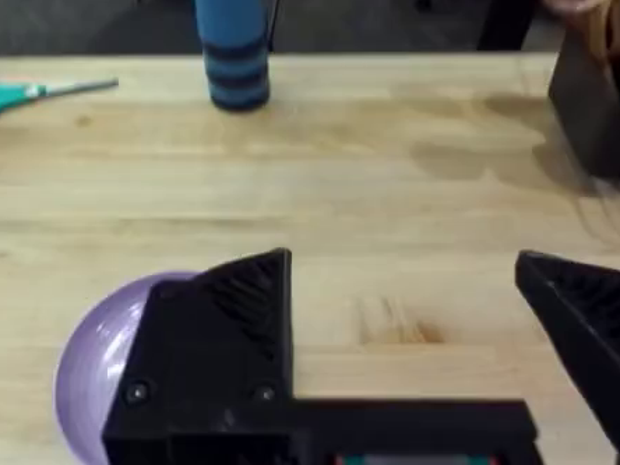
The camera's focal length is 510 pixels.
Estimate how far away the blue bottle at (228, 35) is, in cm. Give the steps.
True size ≈ 7.4 cm
Edge pixels: (200, 38), (265, 32)
Size in the image = √((265 - 200)² + (38 - 32)²) = 65 px
Distance from the camera = focal length · true size / size in the image = 510 · 7.4 / 65 = 58.1 cm
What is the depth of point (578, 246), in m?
0.503
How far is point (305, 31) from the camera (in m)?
2.154
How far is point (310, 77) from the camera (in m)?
0.673
